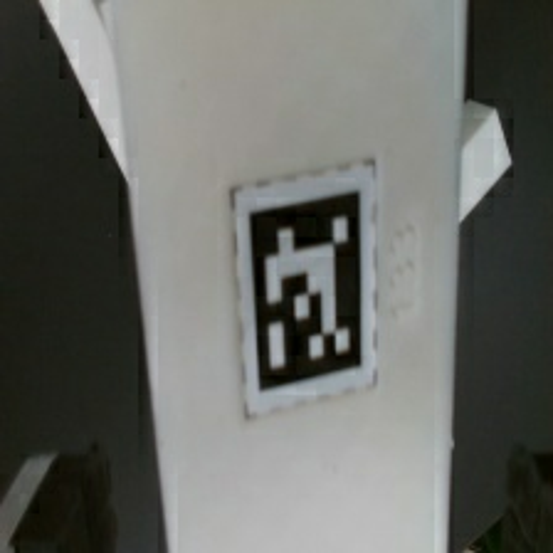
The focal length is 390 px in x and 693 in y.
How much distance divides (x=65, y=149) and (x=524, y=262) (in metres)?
0.285

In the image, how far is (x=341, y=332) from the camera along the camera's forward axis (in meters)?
0.073

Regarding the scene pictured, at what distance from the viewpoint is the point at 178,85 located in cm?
6.4

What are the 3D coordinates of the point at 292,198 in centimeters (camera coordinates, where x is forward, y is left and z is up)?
(6.8, -0.2, 0.7)

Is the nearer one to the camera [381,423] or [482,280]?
[381,423]

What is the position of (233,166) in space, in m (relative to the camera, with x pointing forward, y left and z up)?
(0.067, 0.008, 0.010)

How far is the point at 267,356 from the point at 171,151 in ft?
0.088

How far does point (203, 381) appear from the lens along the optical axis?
0.064 m

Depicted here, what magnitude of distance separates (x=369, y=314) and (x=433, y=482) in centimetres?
2.6

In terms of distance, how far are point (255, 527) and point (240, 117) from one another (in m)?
0.040

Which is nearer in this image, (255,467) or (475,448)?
(255,467)

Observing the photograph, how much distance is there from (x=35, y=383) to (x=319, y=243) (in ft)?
0.808

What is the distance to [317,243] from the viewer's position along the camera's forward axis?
0.230 feet

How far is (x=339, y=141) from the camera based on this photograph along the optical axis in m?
0.067

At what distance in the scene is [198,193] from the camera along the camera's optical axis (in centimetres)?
6.7

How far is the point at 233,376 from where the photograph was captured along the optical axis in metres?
0.069

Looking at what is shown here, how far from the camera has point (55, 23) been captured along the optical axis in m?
0.187

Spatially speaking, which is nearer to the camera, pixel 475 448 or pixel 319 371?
pixel 319 371

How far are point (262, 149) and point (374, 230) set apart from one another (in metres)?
0.022

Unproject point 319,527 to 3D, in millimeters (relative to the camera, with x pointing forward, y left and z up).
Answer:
(69, -7, -25)

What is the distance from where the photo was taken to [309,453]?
0.071 meters
